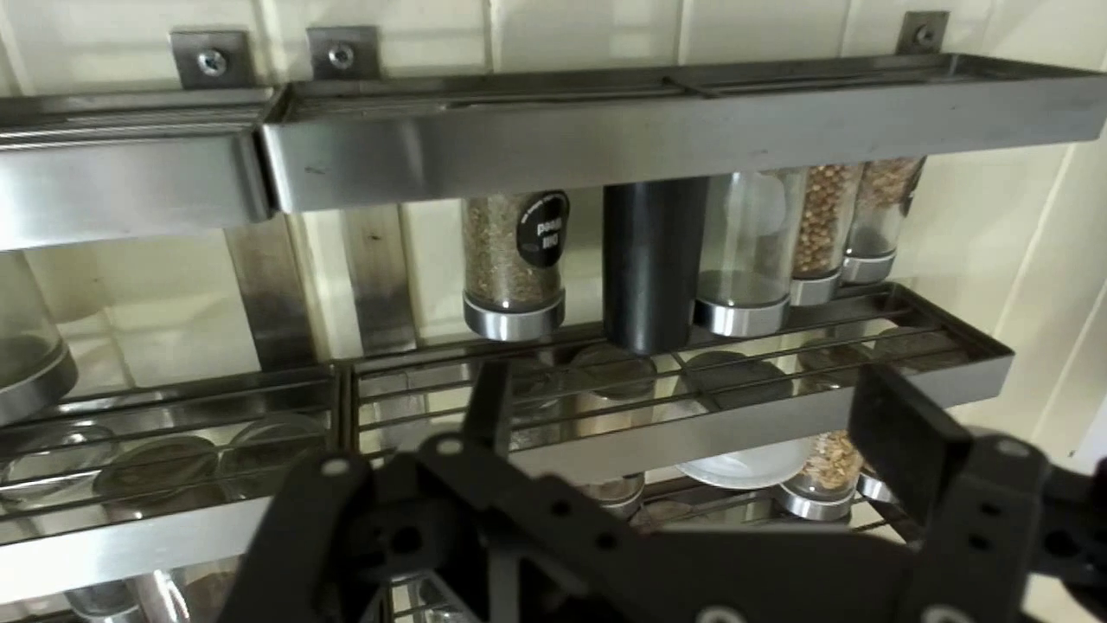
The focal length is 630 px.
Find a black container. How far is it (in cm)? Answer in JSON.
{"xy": [655, 210], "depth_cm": 22.2}
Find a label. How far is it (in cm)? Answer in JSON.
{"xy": [540, 232], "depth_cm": 23.9}
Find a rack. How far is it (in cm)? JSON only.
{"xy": [390, 394], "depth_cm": 28.8}
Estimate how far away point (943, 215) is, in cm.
36.1
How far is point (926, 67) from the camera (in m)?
0.305
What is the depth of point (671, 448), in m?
0.263
